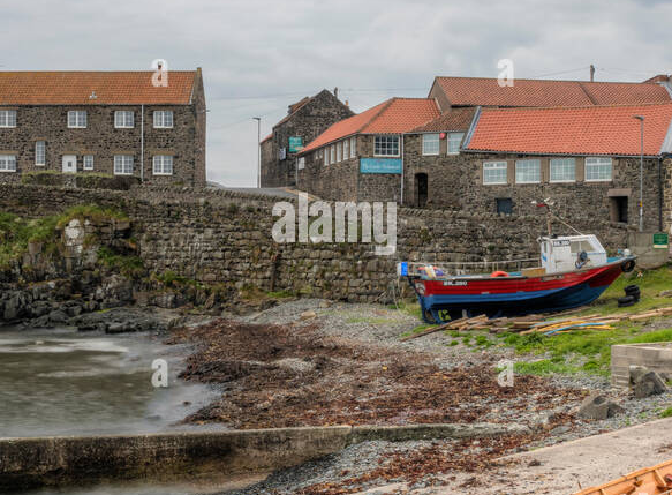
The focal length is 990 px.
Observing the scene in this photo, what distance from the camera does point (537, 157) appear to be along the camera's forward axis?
42.4 m

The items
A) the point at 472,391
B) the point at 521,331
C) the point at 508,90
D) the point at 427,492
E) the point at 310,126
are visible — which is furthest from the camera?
the point at 310,126

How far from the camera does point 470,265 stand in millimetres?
34348

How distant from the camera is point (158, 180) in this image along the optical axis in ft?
186

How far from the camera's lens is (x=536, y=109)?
4618 centimetres

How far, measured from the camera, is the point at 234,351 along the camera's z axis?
2968cm

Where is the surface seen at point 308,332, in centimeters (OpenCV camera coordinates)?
(-88, 273, 3152)

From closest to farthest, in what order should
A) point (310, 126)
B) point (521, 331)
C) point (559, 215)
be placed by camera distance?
point (521, 331), point (559, 215), point (310, 126)

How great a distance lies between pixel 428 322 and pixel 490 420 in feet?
44.9

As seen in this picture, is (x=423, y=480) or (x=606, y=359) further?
(x=606, y=359)

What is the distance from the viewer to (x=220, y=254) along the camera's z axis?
41690 millimetres

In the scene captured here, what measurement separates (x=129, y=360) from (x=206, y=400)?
859 centimetres

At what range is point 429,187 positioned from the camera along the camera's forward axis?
164 feet

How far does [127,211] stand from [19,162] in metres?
15.6

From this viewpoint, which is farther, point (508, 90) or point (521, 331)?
point (508, 90)

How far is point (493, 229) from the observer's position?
36549 mm

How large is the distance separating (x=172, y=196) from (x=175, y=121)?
45.4ft

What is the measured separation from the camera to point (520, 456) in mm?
13927

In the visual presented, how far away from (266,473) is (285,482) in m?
0.79

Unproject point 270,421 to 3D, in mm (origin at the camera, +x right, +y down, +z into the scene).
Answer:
(-1264, 3352, 18950)

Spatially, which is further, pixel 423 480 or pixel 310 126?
pixel 310 126

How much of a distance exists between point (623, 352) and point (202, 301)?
2497 cm

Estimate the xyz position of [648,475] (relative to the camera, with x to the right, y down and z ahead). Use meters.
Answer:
(3.12, 2.28, 9.83)
